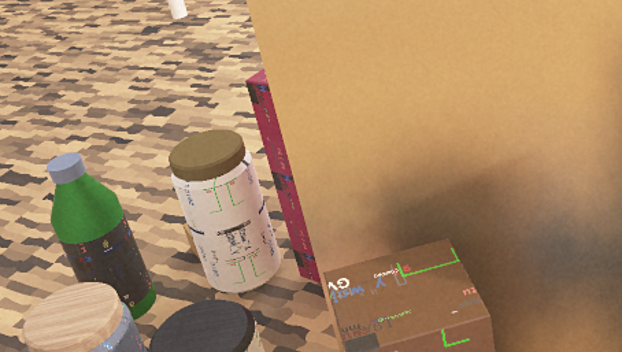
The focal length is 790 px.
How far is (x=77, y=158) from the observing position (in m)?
0.678

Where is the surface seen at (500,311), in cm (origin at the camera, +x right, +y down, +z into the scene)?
(11.4, 8.2, 47.5)

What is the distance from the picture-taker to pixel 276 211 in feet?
2.759

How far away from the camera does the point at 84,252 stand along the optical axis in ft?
2.267

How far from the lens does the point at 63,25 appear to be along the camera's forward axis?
1580 millimetres

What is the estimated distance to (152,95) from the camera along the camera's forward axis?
118.1cm

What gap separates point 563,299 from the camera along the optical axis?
45.6cm

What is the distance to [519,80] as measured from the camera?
15.27 inches

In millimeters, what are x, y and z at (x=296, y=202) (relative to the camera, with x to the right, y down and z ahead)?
(-12, 22, 678)

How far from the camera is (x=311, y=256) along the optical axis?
2.324 ft

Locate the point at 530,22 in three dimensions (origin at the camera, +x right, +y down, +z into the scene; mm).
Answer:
(104, -73, 370)

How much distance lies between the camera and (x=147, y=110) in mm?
1138
